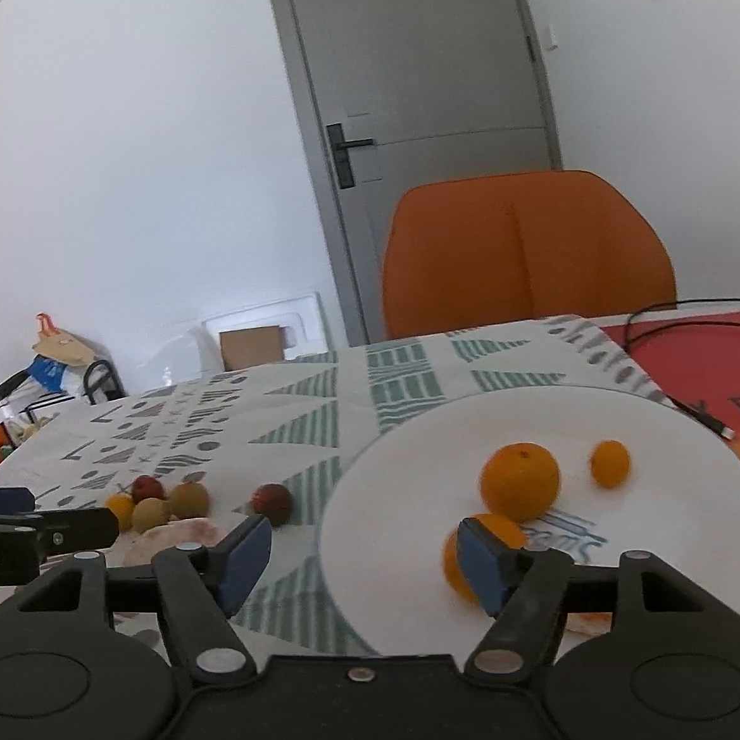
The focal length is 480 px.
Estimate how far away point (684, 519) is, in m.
0.182
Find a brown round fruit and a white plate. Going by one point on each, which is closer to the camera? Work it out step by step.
Brown round fruit: pixel (271, 501), depth ≈ 26.8 cm
White plate: pixel (690, 503), depth ≈ 18.5 cm
Depths: 18.5 < 26.8
Closer: white plate
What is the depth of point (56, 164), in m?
1.412
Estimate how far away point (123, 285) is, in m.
1.652
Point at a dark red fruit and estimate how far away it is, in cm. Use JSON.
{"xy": [145, 486], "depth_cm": 30.8}
